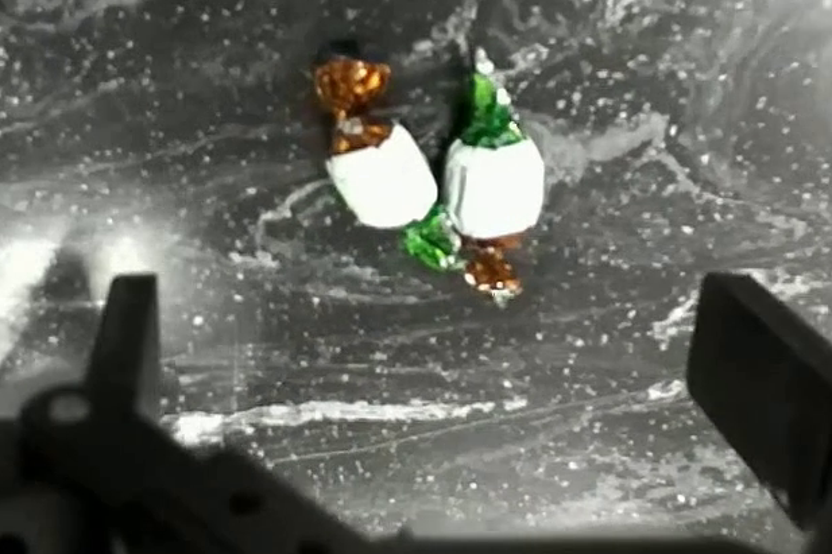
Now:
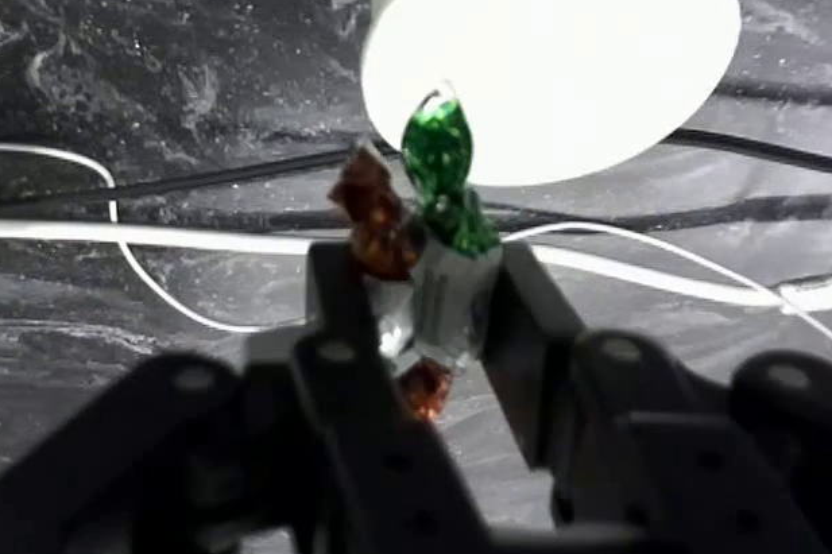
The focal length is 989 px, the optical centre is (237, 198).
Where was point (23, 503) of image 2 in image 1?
on the gripper
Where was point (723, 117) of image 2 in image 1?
out of view
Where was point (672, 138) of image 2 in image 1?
out of view
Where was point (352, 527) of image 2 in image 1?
on the gripper
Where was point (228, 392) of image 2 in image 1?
on the gripper
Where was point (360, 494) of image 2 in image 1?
on the gripper
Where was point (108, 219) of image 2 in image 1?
out of view
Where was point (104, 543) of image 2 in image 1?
on the gripper
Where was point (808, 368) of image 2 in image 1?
on the gripper
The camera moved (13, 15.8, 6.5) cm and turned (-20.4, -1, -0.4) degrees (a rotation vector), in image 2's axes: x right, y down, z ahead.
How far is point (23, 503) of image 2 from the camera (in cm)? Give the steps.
Same point in image 1: it moves with the camera, so can't triangulate
Depth by eye ~ 9.7 cm
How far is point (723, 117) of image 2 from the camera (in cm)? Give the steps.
Same point in image 1: out of view, so can't triangulate
Depth by eye ~ 41.6 cm
